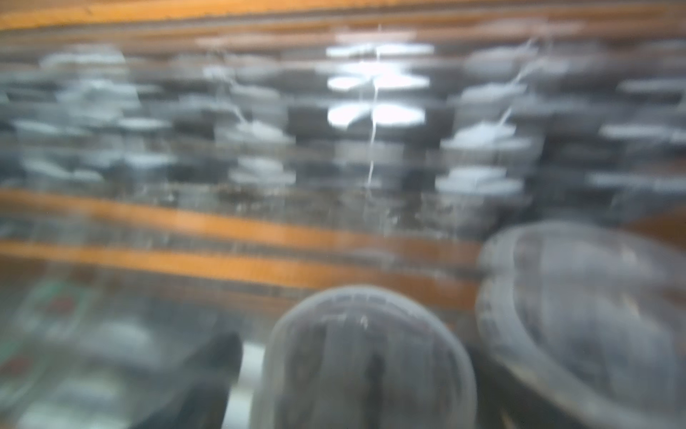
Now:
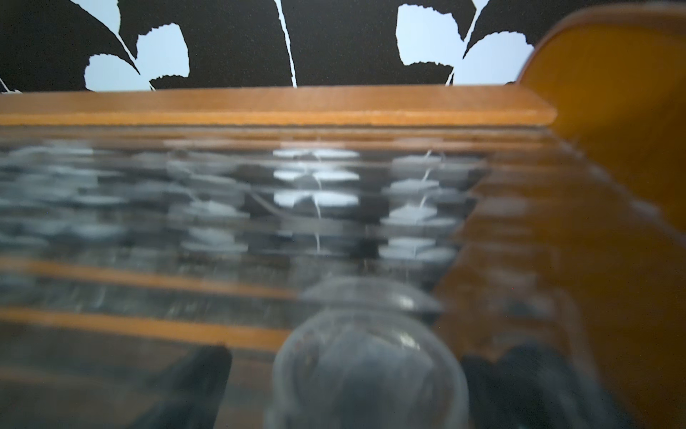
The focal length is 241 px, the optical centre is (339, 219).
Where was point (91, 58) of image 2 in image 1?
out of view
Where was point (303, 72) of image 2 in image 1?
out of view
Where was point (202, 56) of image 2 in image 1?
out of view
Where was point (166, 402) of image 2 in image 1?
on the gripper
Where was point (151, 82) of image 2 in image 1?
out of view
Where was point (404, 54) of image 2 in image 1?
out of view
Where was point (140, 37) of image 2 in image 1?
out of view
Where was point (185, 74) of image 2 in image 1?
out of view
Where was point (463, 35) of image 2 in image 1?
out of view
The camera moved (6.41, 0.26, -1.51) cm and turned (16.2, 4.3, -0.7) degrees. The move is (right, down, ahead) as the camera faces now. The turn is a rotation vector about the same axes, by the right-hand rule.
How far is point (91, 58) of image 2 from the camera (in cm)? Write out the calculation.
Same point in image 1: out of view, so can't triangulate
Depth ≈ 28.9 cm
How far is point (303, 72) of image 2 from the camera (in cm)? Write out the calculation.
Same point in image 1: out of view, so can't triangulate
Depth ≈ 28.1 cm
